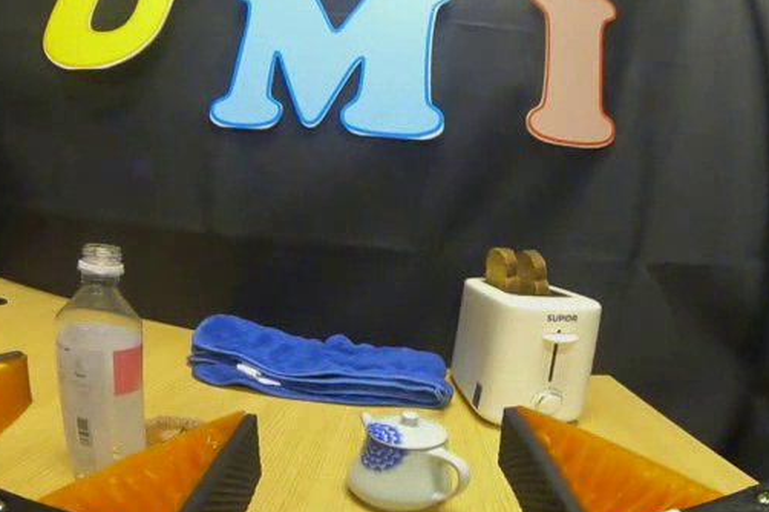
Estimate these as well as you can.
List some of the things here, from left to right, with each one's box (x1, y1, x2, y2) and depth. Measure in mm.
- clear plastic bottle: [55, 244, 146, 477]; 252 mm
- blue towel: [188, 314, 452, 408]; 555 mm
- white lidded teacup: [348, 411, 470, 512]; 298 mm
- white toaster: [450, 277, 602, 423]; 469 mm

